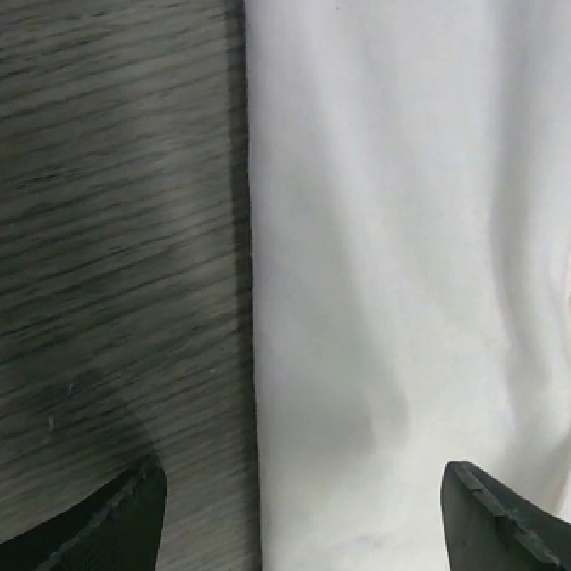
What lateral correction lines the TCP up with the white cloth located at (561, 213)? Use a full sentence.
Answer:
The horizontal offset in the image from the tool tip to the white cloth is 6.1 centimeters to the right.
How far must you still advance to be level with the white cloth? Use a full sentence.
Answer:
Along the tool axis, the white cloth sits beyond the tool tip by 5.3 centimeters.
